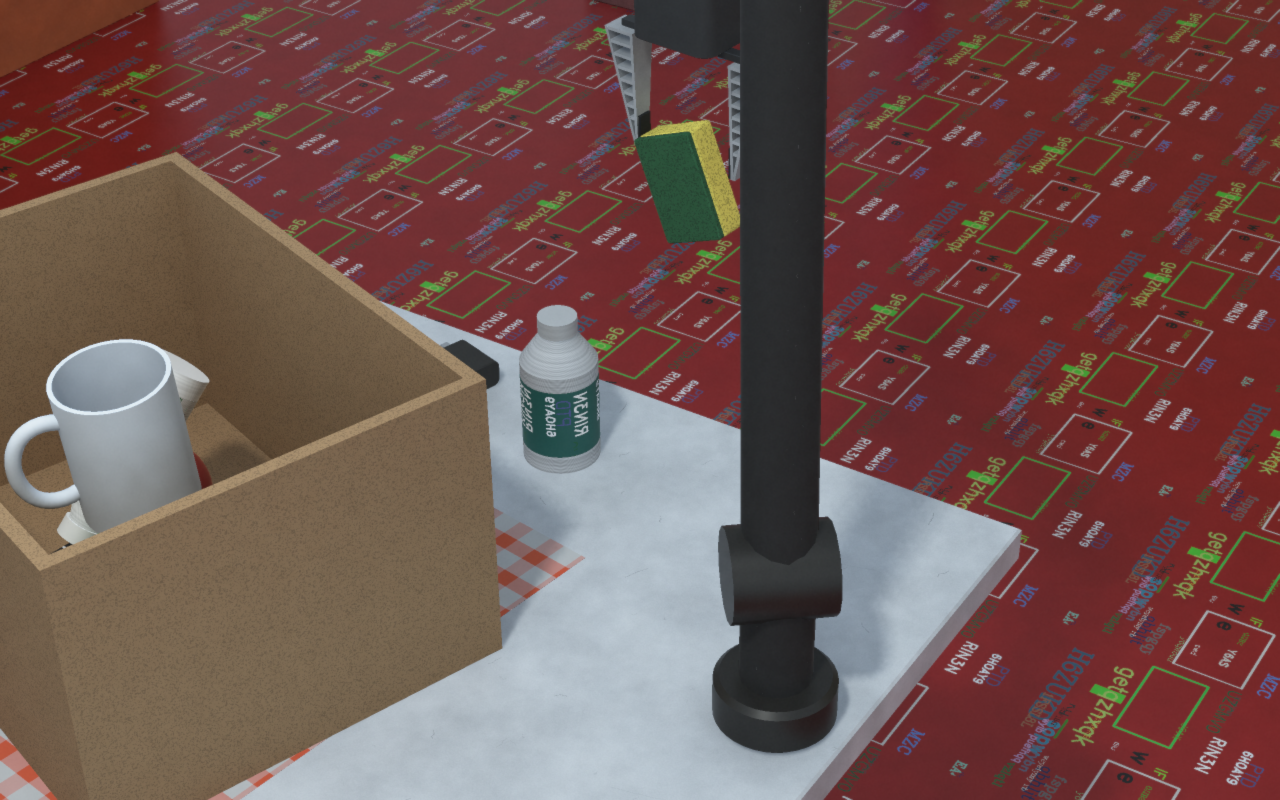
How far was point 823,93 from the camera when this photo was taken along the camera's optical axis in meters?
1.15

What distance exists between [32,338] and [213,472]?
16.7 centimetres

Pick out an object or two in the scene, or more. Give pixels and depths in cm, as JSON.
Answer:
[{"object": "bottle", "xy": [559, 395], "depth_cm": 155.9}]

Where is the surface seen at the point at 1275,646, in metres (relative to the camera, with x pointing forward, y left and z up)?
(2.364, -0.716, -0.278)

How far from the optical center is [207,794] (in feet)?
4.31

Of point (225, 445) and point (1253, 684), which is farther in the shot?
point (1253, 684)

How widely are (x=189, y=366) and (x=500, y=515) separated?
25.6 cm

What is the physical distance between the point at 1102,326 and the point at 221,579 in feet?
6.30

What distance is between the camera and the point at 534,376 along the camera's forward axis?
1.56 metres

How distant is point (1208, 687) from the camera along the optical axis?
230.9cm

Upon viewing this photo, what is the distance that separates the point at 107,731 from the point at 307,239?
197.6 cm

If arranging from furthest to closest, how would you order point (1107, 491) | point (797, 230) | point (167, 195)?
point (1107, 491), point (167, 195), point (797, 230)

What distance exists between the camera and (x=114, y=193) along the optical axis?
153.8cm

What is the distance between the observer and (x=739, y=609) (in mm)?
1281

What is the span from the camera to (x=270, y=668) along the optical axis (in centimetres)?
130.0

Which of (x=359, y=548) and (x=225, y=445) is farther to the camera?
(x=225, y=445)

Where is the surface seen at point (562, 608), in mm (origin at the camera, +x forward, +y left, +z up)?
(1467, 54, -146)

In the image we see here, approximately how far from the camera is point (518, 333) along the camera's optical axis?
9.610 feet
